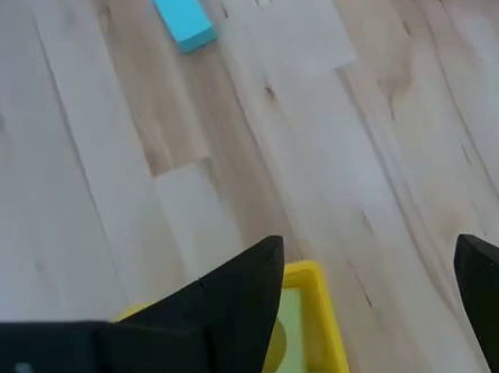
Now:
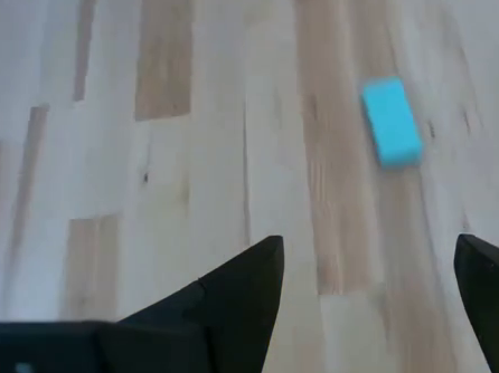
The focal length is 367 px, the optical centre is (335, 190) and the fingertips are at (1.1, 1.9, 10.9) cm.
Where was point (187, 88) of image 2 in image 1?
out of view
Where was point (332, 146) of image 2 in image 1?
[134, 45]
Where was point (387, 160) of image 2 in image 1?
[185, 46]
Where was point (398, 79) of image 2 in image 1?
out of view
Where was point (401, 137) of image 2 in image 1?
[193, 23]
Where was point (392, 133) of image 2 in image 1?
[181, 19]
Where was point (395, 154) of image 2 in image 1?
[188, 38]
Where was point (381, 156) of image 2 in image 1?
[179, 44]
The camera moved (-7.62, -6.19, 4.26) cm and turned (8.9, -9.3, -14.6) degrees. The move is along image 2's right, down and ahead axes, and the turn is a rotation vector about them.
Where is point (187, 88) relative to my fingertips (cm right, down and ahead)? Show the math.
Match in image 1: out of view, so can't triangulate
Depth by eye ≈ 29.2 cm
Right of the camera = (x − centre x) × depth ÷ focal length = (187 − 335) × 29.2 ÷ 367 = -11.8 cm
Down from the camera = (y − centre y) × depth ÷ focal length = (88 − 190) × 29.2 ÷ 367 = -8.1 cm
Offset = (right, down, depth) − fingertips = (-11.8, -8.1, 29.2) − (1.1, 1.9, 10.9) = (-12.9, -10.0, 18.3) cm
Is that point where the fingertips would close? no
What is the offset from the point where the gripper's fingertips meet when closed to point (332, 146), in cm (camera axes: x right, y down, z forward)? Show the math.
Match in image 1: (134, 45)
Lens distortion: small
Corrected for the turn = (134, 45) rotated by (-8.9, 9.3, 14.6) degrees = (244, 81)
Shift in x = 244 − 332 = -88 px
Pixels from centre = 244 − 335 = -91 px
Depth = (focal length × move right − pixels from centre × move ahead) ÷ shift = (367 × (-7.62) − (-91) × 4.26) ÷ (-88) = (-2796.54 − (-387.66)) ÷ (-88) = -2408.88 ÷ (-88) = 27.4 cm
Right of the camera = (x − centre x) × depth ÷ focal length = (332 − 335) × 27.4 ÷ 367 = -0.2 cm
Down from the camera = (y − centre y) × depth ÷ focal length = (146 − 190) × 27.4 ÷ 367 = -3.3 cm
Offset = (right, down, depth) − fingertips = (-0.2, -3.3, 27.4) − (1.1, 1.9, 10.9) = (-1.3, -5.2, 16.5) cm
Is that point where the fingertips would close? no
